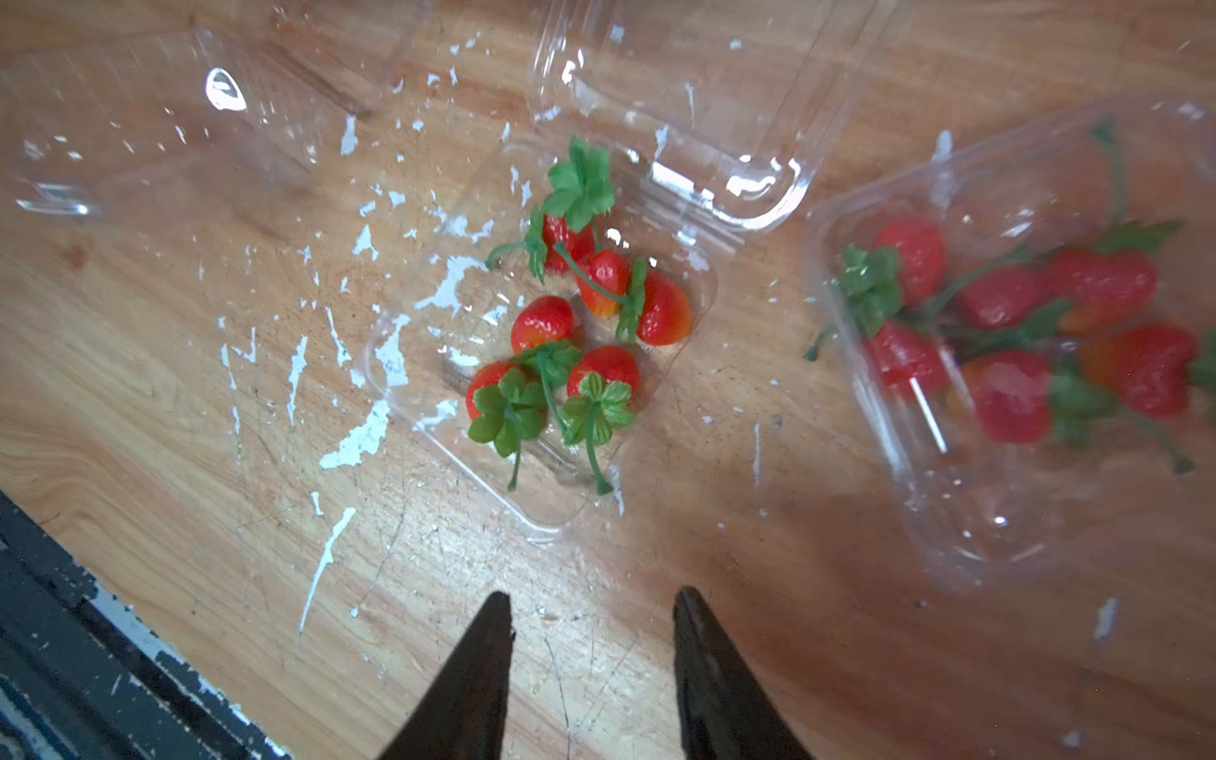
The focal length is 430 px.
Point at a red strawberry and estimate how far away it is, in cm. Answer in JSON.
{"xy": [546, 318], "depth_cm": 15.9}
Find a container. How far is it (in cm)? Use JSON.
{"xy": [1007, 508], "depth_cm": 13.7}
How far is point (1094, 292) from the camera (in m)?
0.12
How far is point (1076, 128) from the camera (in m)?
0.15
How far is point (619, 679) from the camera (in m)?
0.15
